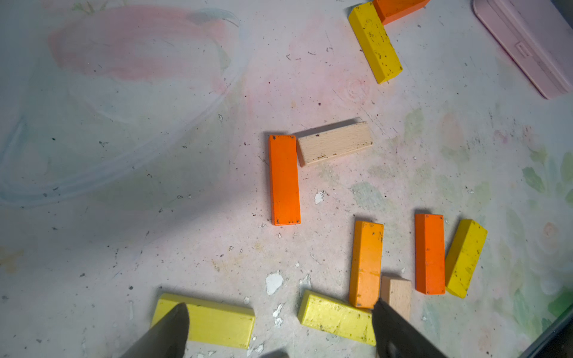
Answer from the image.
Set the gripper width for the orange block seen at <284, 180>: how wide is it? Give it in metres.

0.029 metres

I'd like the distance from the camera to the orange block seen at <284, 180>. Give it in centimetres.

20.8 centimetres

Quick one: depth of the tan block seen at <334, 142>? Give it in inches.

8.8 inches

